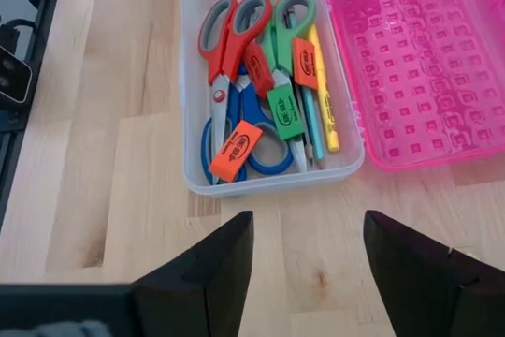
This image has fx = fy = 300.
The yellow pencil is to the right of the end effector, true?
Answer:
yes
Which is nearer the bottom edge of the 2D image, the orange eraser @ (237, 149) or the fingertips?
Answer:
the fingertips
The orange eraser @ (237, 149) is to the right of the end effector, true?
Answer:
no
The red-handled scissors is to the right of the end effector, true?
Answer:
no
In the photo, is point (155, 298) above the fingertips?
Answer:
no
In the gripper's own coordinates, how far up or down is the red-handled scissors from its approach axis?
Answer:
up 5.7 centimeters
